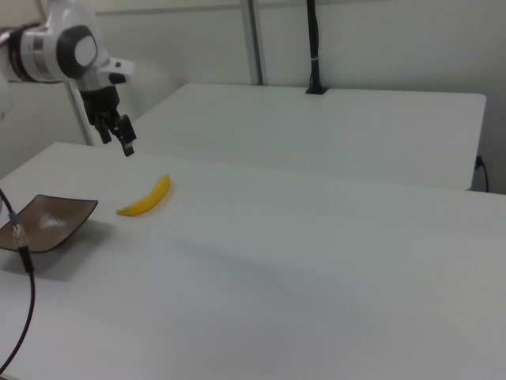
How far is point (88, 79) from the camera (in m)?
0.970
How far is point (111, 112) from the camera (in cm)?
103.5
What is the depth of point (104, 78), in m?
0.978
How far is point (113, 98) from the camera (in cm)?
102.7
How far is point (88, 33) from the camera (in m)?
0.895
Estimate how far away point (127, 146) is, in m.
1.075
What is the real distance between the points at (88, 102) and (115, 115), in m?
0.061
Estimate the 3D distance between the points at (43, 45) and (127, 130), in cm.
25.2
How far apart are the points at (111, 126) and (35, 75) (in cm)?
21.2
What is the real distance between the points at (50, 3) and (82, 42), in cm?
9.7
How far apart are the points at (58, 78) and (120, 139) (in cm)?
21.0
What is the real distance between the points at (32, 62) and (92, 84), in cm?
14.0
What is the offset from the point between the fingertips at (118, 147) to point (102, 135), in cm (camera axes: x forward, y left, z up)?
0.8, 3.9, 2.9
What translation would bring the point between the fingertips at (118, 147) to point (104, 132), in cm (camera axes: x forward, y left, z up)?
0.9, 3.4, 3.6
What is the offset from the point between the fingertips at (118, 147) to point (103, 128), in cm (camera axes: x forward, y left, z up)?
0.3, 3.6, 4.5
